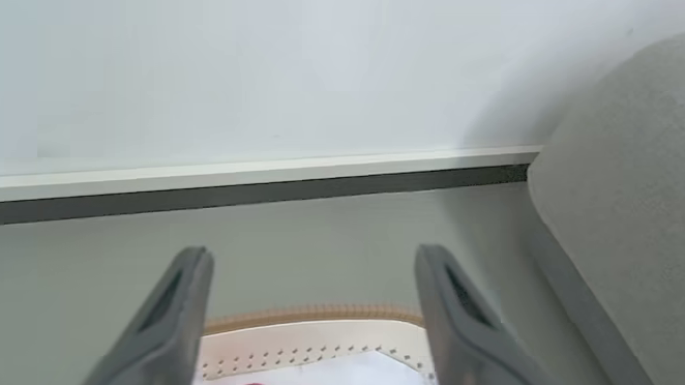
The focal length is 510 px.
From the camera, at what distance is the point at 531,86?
26.65 inches

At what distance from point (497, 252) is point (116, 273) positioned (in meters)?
0.492

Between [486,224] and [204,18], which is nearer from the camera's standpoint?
[204,18]

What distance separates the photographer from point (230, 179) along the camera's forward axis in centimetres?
60.5

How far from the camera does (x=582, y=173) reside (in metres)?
0.556

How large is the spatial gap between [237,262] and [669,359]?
0.448 meters

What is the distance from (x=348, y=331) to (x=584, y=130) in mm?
337

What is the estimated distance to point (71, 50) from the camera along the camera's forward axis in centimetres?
43.9

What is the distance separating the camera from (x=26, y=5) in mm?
399

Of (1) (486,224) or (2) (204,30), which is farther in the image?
(1) (486,224)

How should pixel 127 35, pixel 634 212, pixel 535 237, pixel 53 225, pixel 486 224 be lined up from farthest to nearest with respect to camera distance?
pixel 486 224
pixel 535 237
pixel 53 225
pixel 634 212
pixel 127 35

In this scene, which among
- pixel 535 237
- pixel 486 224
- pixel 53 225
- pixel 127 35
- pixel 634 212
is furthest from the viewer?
pixel 486 224

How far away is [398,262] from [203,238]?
0.249m

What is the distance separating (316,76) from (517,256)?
14.89 inches

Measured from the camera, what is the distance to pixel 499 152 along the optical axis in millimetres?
754

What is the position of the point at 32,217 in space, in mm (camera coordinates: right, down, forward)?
(-359, 29, 556)

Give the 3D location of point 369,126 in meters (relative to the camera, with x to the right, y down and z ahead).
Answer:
(0.033, -0.081, 0.636)

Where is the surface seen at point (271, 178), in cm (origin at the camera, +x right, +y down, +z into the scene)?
(-8.8, -1.7, 62.5)

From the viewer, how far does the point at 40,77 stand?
44.6 cm

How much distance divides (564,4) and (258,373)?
0.514 metres

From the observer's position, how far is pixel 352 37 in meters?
0.532

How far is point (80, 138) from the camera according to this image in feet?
1.662

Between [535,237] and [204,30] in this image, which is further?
[535,237]
